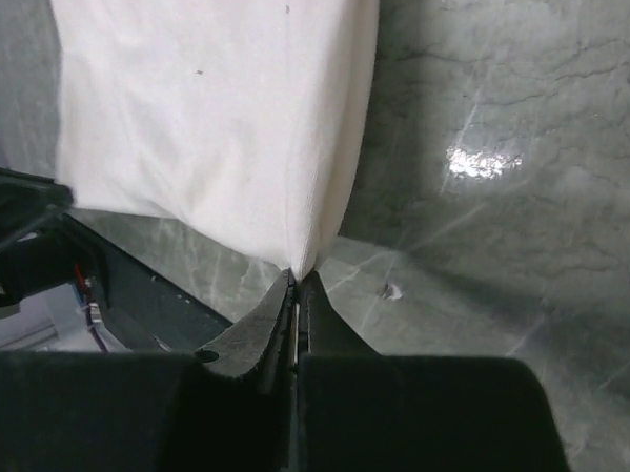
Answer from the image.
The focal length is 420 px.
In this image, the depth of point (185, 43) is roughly 19.1 centimeters.
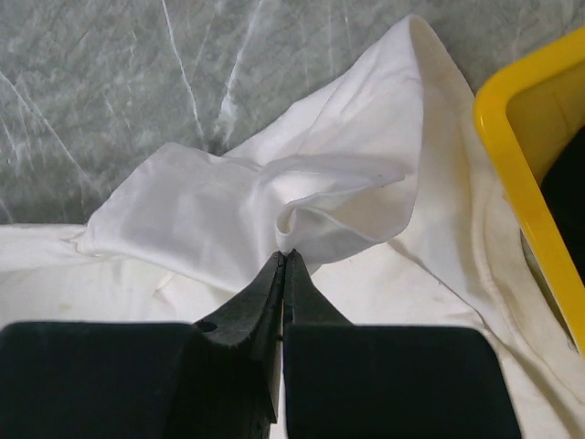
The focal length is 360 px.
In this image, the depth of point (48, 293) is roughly 36.0 centimeters.
